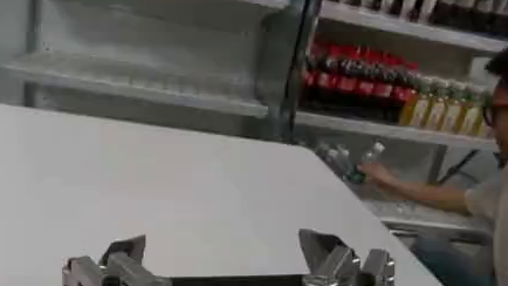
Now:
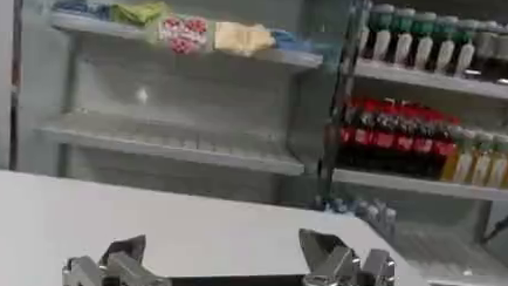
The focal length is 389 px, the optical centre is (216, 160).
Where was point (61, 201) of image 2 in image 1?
[19, 128]
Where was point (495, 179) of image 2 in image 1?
[448, 125]
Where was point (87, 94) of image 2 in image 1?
[51, 32]
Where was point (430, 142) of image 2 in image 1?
[390, 87]
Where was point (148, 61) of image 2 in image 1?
out of view
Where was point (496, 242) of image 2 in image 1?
[448, 184]
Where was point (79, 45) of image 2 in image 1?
out of view
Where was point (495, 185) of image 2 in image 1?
[447, 130]
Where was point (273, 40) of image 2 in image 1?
out of view
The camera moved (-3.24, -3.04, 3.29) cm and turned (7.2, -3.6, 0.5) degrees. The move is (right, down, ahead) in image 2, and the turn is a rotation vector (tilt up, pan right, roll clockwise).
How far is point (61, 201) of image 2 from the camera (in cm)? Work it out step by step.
Same point in image 1: (19, 128)
Lens distortion: small
With the camera's turn undone = (19, 128) rotated by (-7.2, 3.6, -0.5) degrees = (49, 179)
Disparity in y = 179 − 201 = -22 px
Pixels from centre = 179 − 160 = 19 px
Depth = (focal length × move down − pixels from centre × move ahead) ÷ disparity = (389 × (-3.04) − 19 × 3.29) ÷ (-22) = (-1182.56 − 62.51) ÷ (-22) = -1245.07 ÷ (-22) = 56.6 cm
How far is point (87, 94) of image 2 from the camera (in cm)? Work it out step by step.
Same point in image 1: (51, 32)
Lens distortion: small
With the camera's turn undone = (51, 32) rotated by (-7.2, 3.6, -0.5) degrees = (83, 88)
Disparity in y = 88 − 94 = -6 px, too small to triangulate
Depth by eye ≈ 160.6 cm
